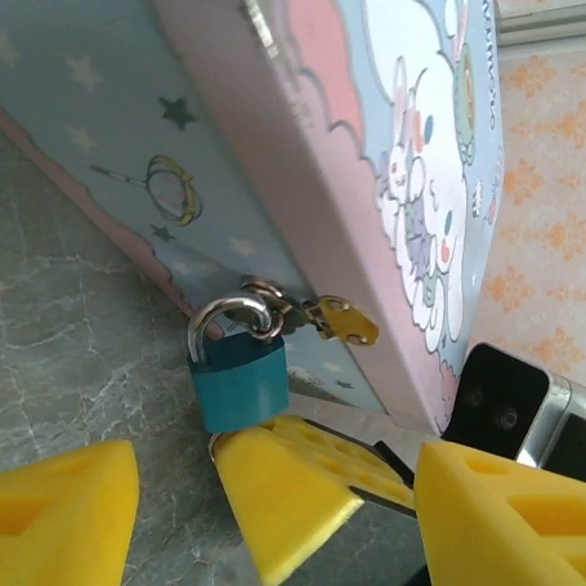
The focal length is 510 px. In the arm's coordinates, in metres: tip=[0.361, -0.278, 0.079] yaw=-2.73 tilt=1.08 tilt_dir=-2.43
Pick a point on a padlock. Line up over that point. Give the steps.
Padlock: at (237, 381)
Where the gripper would land: (51, 397)
Offset right in the image ≈ 0.023 m
Offset up in the image ≈ 0.003 m
Image right, in the arm's axes = (cos(yaw), sin(yaw)) = (cos(-2.73), sin(-2.73)) = (-0.916, -0.400)
Image up, in the arm's axes = (-sin(yaw), cos(yaw)) = (0.400, -0.916)
Move = offset right × image right + offset up × image up = 0.023 × (-0.916, -0.400) + 0.003 × (0.400, -0.916) = (-0.020, -0.012) m
New position = tip + move = (0.361, -0.278) + (-0.020, -0.012) = (0.341, -0.290) m
Distance to move = √((-0.020)² + (-0.012)²) = 0.023 m
Already lined up (within 0.02 m)? 0.023 ≥ 0.02, so no
